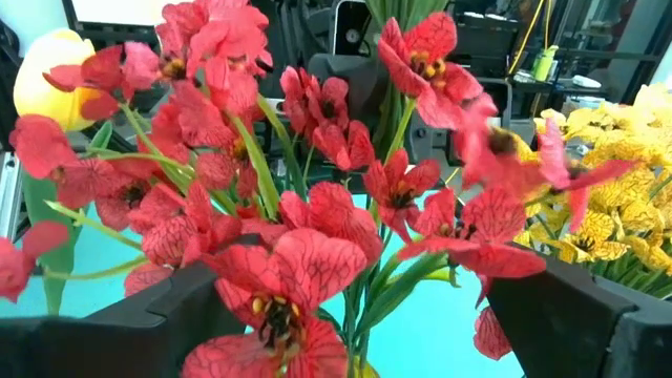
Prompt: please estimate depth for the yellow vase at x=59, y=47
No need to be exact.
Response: 6 in

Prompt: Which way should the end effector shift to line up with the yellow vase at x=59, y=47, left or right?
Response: left

